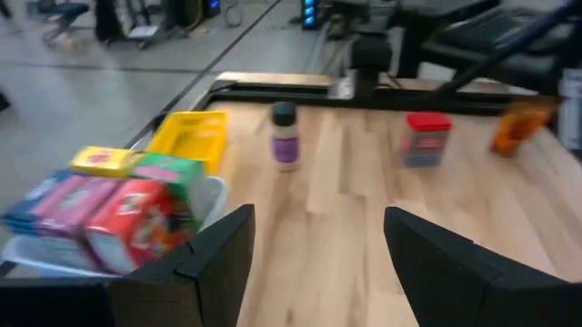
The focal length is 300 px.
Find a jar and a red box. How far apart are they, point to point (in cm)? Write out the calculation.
Jar: pixel (284, 136), depth ≈ 46.0 cm
Red box: pixel (426, 137), depth ≈ 47.0 cm
Offset in the image plane ≈ 22.7 cm
Depth offset = 47.0 - 46.0 = 1.0 cm
Distance = √(offset in the image plane² + depth offset²) = √(22.7² + 1.0²) = 22.7 cm
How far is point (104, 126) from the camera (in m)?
2.296
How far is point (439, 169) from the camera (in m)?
0.499
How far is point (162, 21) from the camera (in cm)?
401.3
